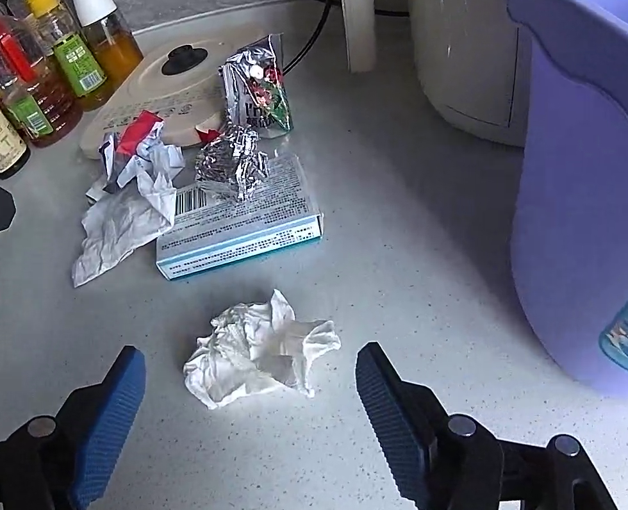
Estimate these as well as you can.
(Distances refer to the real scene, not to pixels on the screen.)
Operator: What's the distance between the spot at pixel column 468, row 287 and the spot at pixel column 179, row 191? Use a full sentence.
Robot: The spot at pixel column 179, row 191 lies at a distance from the spot at pixel column 468, row 287 of about 20.2 cm.
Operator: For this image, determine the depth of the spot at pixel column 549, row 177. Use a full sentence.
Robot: The spot at pixel column 549, row 177 sits 13.1 cm from the camera.
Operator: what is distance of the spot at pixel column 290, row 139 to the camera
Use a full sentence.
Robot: The spot at pixel column 290, row 139 lies at roughly 31.5 cm from the camera.
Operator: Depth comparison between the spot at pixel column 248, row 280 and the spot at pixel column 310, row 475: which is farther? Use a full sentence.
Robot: Comparing how far the spot at pixel column 248, row 280 and the spot at pixel column 310, row 475 are from the camera, the farther is the spot at pixel column 248, row 280.
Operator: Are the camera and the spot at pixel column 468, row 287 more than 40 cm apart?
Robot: nope
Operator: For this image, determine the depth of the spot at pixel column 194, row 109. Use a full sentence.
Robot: Along the camera's viewing axis, the spot at pixel column 194, row 109 is 32.0 cm out.
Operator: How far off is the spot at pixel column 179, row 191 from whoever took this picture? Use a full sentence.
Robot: Looking through the camera, the spot at pixel column 179, row 191 is about 26.7 cm away.
